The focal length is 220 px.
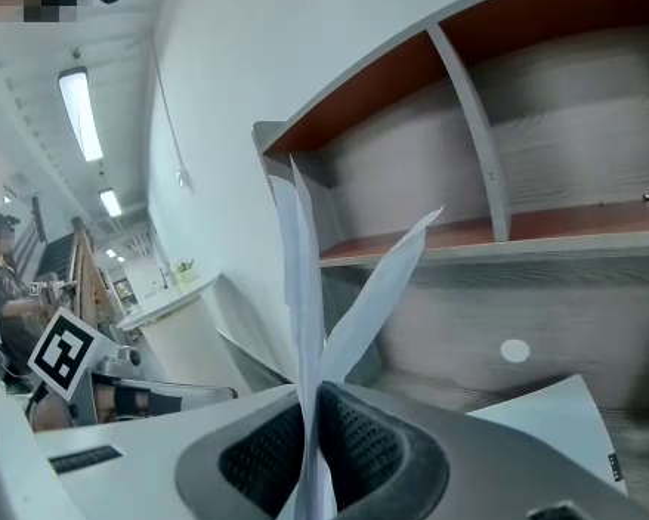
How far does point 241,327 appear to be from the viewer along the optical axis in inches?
55.55

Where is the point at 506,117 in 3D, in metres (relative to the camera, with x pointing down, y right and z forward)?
(-0.183, 0.226, 0.211)

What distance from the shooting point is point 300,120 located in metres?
0.286

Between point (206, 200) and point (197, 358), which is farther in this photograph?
point (206, 200)

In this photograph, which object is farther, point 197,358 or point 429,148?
point 197,358

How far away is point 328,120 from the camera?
317 mm

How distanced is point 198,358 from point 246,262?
0.451m

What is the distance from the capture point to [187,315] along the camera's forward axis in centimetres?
76.9

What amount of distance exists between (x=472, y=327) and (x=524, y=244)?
0.793 feet

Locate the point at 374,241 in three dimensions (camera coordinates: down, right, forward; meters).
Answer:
(-0.031, 0.083, 0.364)

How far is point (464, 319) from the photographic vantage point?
345 mm

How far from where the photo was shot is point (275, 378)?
1.307m

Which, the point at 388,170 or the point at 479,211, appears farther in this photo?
the point at 388,170

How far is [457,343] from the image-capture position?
0.368 m

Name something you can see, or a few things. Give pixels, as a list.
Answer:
- paper (297, 287)

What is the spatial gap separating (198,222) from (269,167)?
44.10 inches

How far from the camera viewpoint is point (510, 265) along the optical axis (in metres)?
0.266

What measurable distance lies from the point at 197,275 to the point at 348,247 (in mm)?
1618
